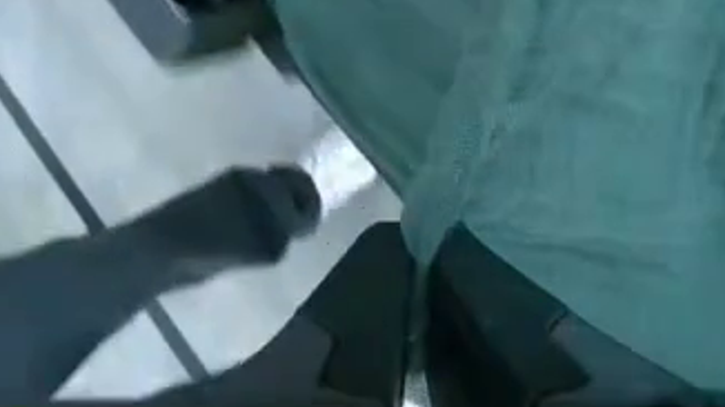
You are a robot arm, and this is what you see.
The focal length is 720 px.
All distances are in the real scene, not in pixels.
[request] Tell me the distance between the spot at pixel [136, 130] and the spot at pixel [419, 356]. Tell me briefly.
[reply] Roughly 5.1 ft.
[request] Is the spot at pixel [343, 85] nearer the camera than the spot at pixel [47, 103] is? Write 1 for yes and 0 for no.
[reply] 1
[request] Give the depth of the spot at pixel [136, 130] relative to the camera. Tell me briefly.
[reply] Roughly 5.1 ft from the viewpoint.
